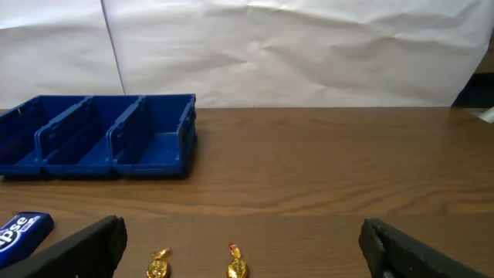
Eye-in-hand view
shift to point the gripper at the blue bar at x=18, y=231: left 24.7 cm, then down 14.0 cm
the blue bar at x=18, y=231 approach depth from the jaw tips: 11.5 cm
